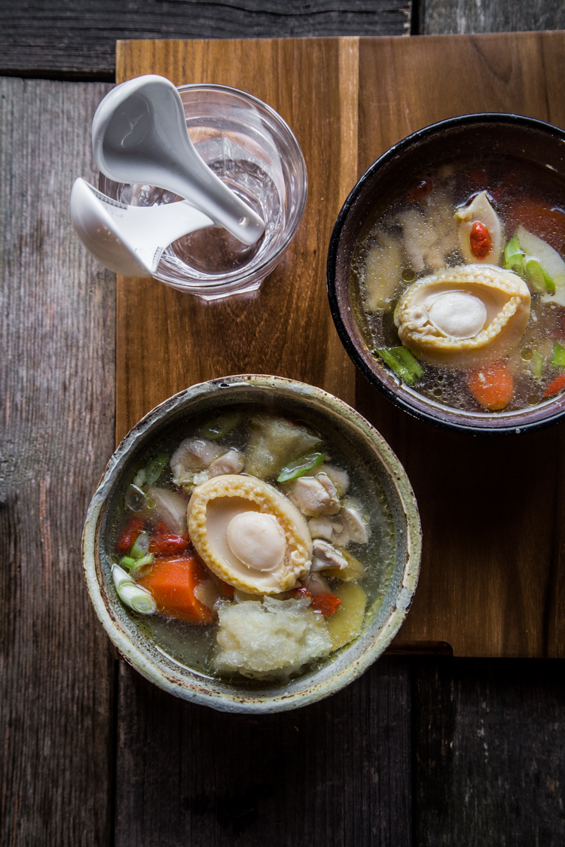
<question>Hey, how wide's the white ceramic bowl of soup near (386, 537) in cm?</question>
<answer>14.3</answer>
<question>To pick up the carrot chunk near (178, 588), how wide is it across in cm?</question>
<answer>2.5</answer>
<question>Give me the depth of the carrot chunk near (178, 588). (in cm)</question>
<answer>33.8</answer>
